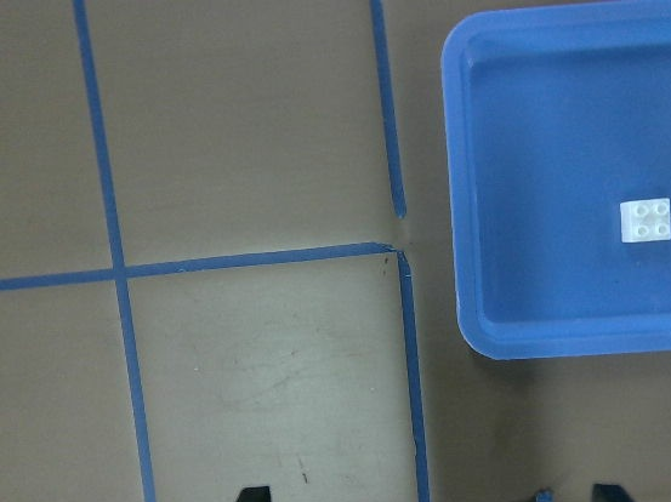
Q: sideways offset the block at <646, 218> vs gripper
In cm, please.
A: 18.9 to the right
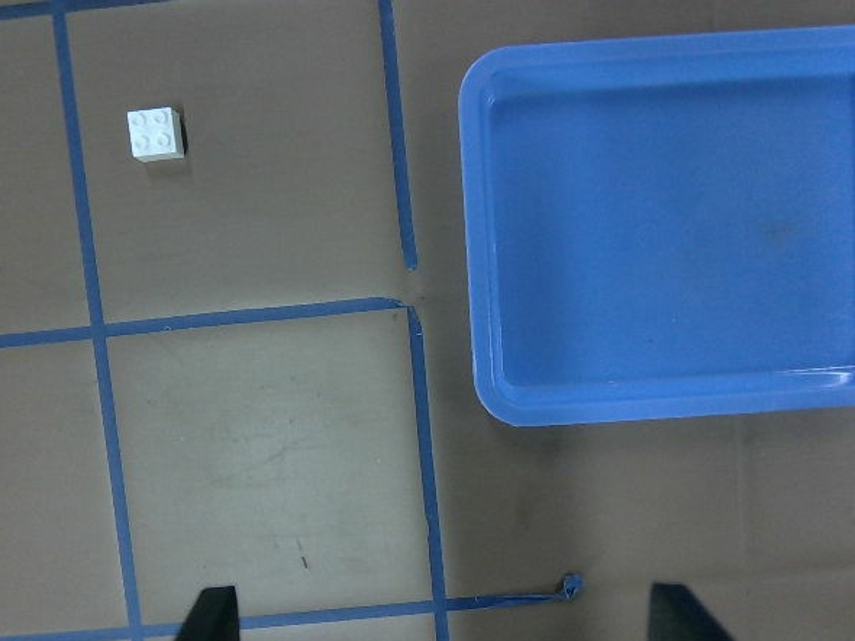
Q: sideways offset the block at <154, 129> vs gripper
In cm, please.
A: 18.5 to the left
